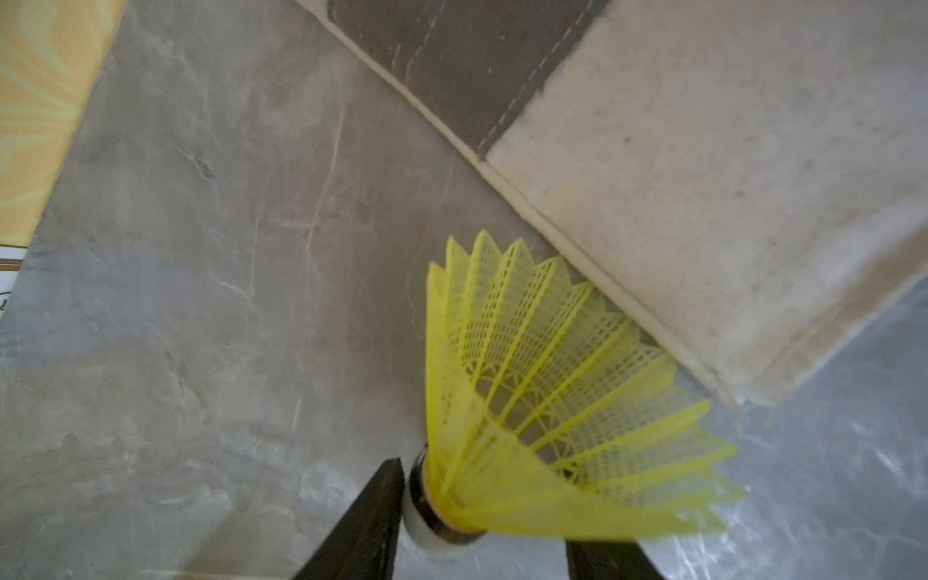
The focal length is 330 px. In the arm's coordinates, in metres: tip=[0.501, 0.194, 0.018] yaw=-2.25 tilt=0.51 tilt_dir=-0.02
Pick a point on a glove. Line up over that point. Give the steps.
Glove: at (703, 200)
Spot straight below the gripper: (487, 459)
Offset right in the image ≈ 0.055 m
Offset up in the image ≈ 0.072 m
Image right, in the arm's axes = (cos(yaw), sin(yaw)) = (cos(-2.25), sin(-2.25)) = (-0.628, -0.778)
Image up, in the arm's axes = (-sin(yaw), cos(yaw)) = (0.778, -0.628)
Move = offset right * image right + offset up * image up = 0.055 * (-0.628, -0.778) + 0.072 * (0.778, -0.628) = (0.021, -0.088) m
New position = tip + move = (0.501, 0.194) + (0.021, -0.088) = (0.522, 0.106) m
Distance to move = sqrt(0.021^2 + (-0.088)^2) = 0.090 m
Already lined up (within 0.02 m)? 0.090 >= 0.02, so no
